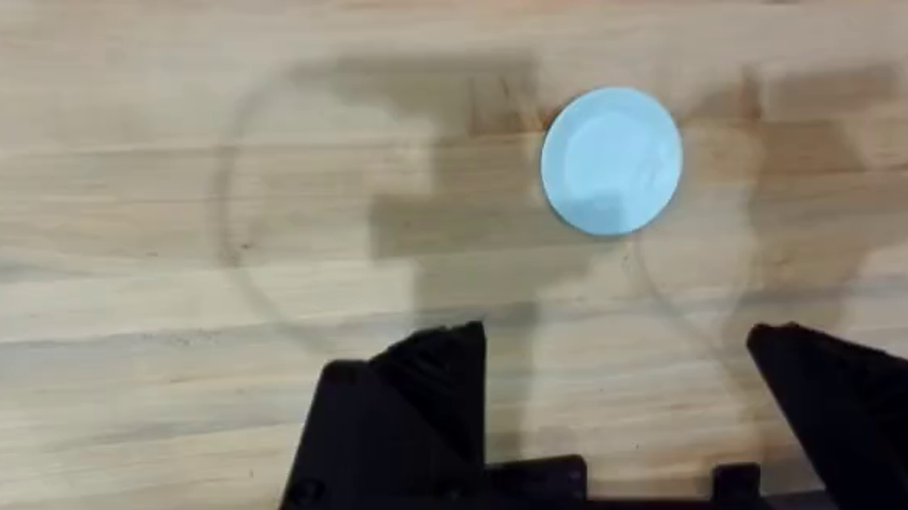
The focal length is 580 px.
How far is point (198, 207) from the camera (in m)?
0.434
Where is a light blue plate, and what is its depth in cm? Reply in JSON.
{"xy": [612, 161], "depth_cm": 46.1}
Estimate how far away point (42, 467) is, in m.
0.472
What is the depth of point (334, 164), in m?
0.440
